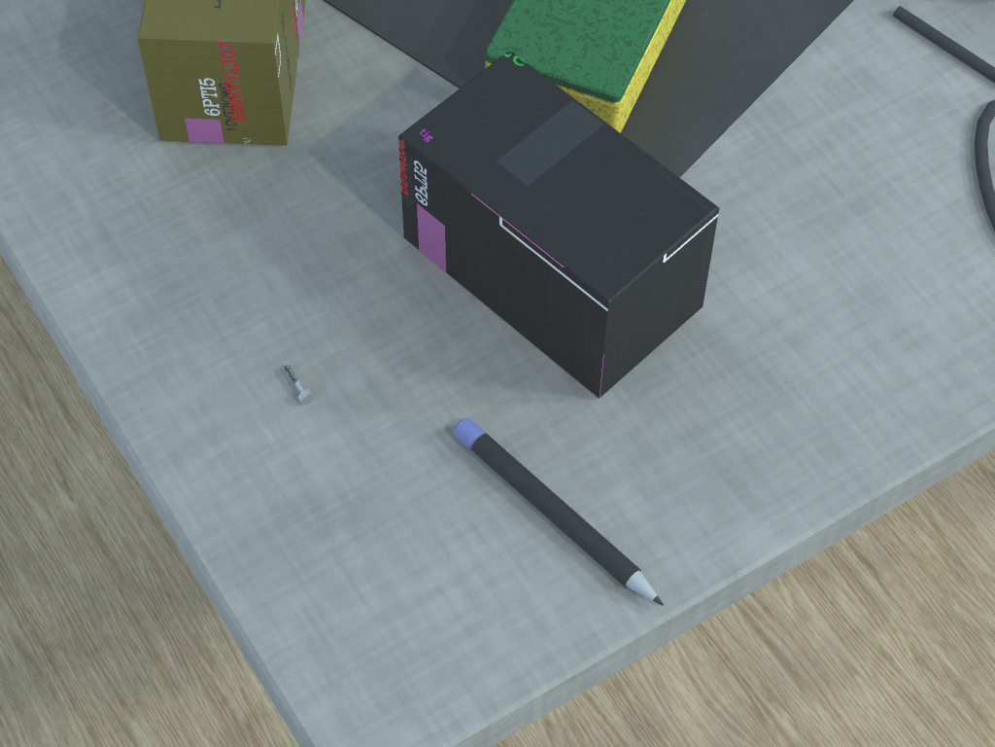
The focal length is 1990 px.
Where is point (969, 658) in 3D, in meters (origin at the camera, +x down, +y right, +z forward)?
(0.230, 0.380, 1.600)

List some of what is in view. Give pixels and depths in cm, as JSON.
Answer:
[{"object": "box", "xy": [556, 221], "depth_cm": 82.5}, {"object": "pen", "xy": [554, 509], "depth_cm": 82.8}]

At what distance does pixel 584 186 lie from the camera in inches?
32.88

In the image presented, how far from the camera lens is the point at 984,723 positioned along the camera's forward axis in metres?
1.571

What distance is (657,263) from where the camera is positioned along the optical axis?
0.817m

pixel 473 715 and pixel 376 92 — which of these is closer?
pixel 473 715

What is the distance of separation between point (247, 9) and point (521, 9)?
0.438 feet

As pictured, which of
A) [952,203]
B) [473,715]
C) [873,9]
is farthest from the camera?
[873,9]

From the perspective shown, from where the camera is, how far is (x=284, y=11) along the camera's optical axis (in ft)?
2.980

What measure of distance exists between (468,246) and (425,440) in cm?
8.7

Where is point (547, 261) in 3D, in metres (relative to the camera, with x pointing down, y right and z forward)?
(-0.046, 0.021, 0.821)

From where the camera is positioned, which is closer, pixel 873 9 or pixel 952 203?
pixel 952 203

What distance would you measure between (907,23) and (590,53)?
0.170 m

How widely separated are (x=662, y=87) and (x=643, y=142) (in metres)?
0.036

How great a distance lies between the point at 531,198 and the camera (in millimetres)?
831

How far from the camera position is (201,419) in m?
0.861

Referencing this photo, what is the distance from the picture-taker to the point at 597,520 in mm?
836

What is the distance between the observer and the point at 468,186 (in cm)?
83.5
